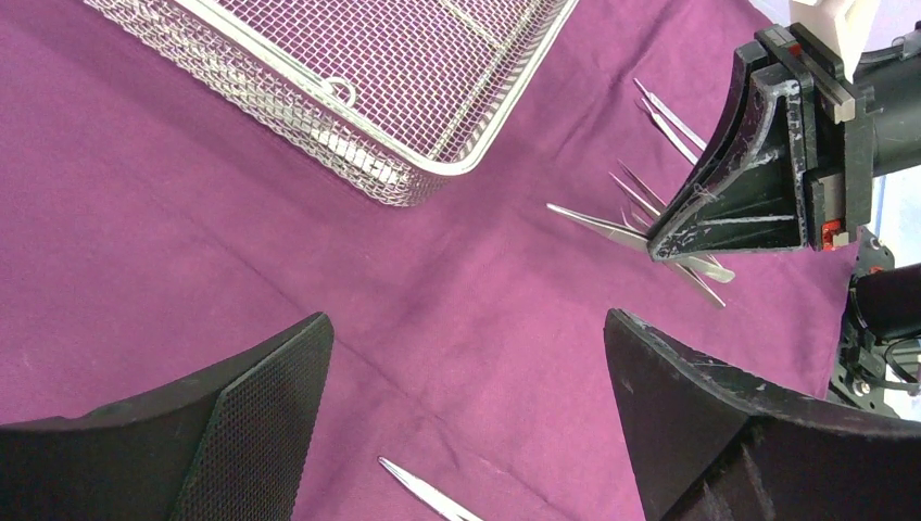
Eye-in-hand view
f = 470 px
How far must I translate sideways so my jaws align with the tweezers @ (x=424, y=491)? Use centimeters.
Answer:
2.3 centimeters to the left or so.
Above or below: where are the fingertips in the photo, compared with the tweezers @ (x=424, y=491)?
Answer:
The fingertips appear above the tweezers @ (x=424, y=491) in the photo.
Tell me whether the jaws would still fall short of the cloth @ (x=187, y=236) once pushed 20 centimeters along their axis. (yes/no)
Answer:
no
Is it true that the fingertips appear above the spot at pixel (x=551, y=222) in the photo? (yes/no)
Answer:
No.
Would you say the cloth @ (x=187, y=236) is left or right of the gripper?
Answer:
Easy: left.
